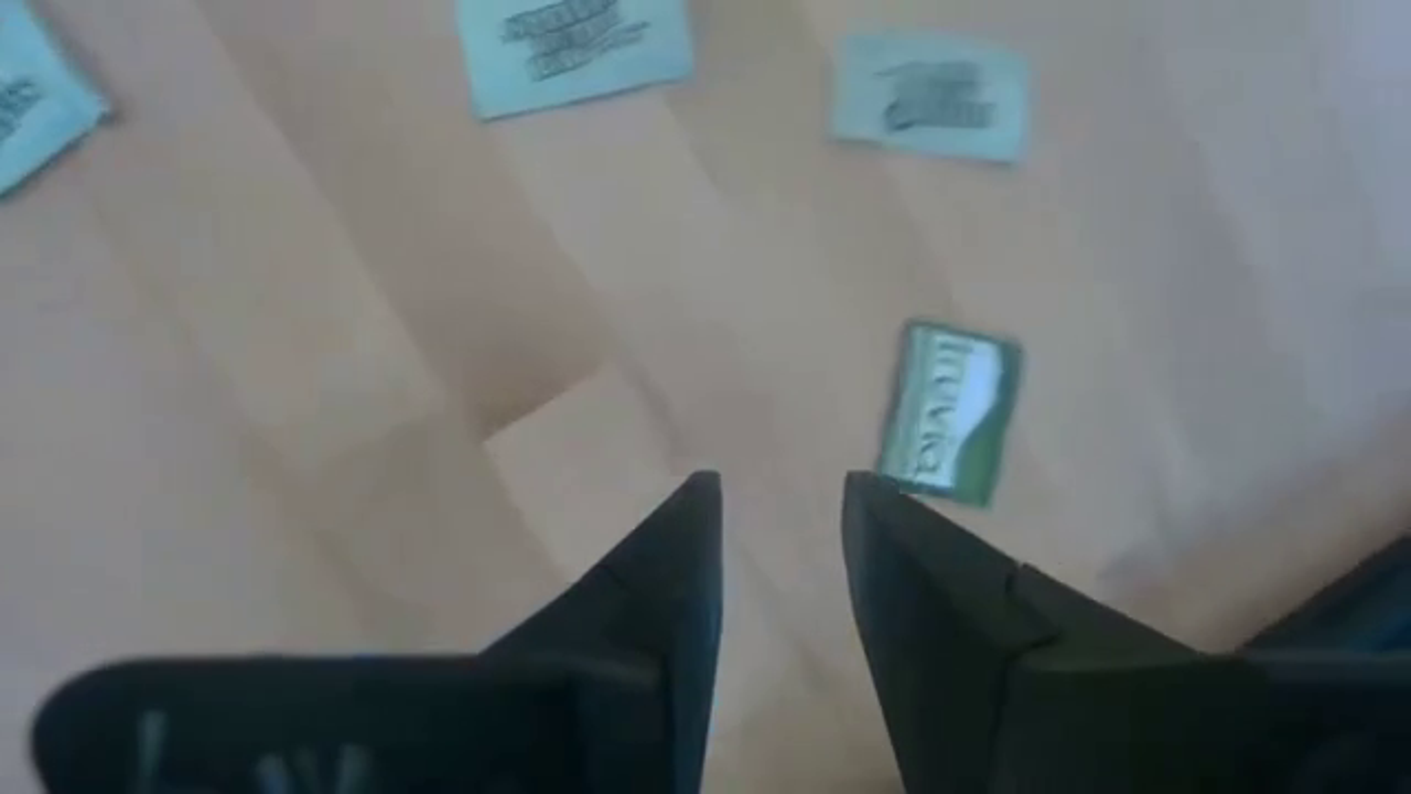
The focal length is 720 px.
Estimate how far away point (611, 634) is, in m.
0.060
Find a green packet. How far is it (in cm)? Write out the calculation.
Pixel: (949, 413)
Edges: (892, 401), (1006, 426)
Span in pixels = √((1006 − 892)² + (426 − 401)²) = 117 px
Real span ≈ 3.7 cm
Distance from the camera = focal length × real span ÷ span in pixels = 720 × 3.7 ÷ 117 = 22.8 cm
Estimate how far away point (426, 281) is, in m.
0.191
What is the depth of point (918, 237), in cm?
20.9
